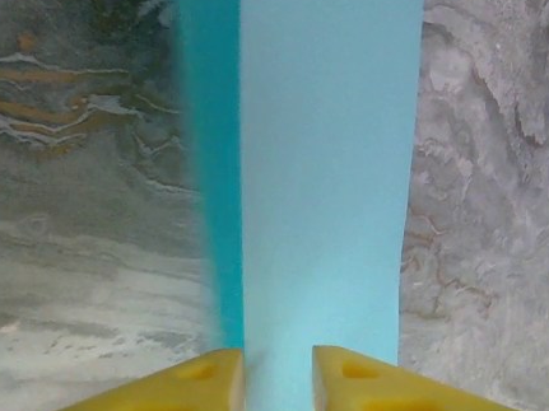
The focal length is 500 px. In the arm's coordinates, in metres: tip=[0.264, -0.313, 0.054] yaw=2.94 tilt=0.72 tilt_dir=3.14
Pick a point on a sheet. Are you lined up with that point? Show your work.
Sheet: pixel (325, 134)
Spot straight below the gripper: (170, 292)
Error right in the image ≈ 0.048 m
Error up in the image ≈ 0.032 m
Image right, in the arm's axes = (cos(yaw), sin(yaw)) = (cos(2.94), sin(2.94)) = (-0.980, 0.200)
Image up, in the arm's axes = (-sin(yaw), cos(yaw)) = (-0.200, -0.980)
Move = error right * image right + error up * image up = 0.048 * (-0.980, 0.200) + 0.032 * (-0.200, -0.980) = (-0.053, -0.022) m
Target = tip + move = (0.264, -0.313) + (-0.053, -0.022) = (0.211, -0.335) m
Length of the move = sqrt((-0.053)^2 + (-0.022)^2) = 0.057 m
Lined up (within 0.02 m)? 0.057 >= 0.02, so no
